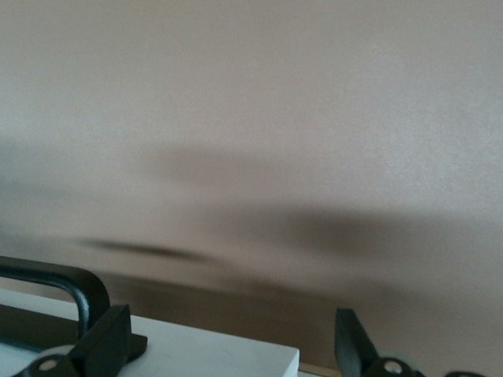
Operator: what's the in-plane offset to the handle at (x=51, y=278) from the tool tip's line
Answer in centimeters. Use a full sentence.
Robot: Lining the jaws up with the handle at (x=51, y=278) requires a translation of 9.0 cm to the left and 1.6 cm up.
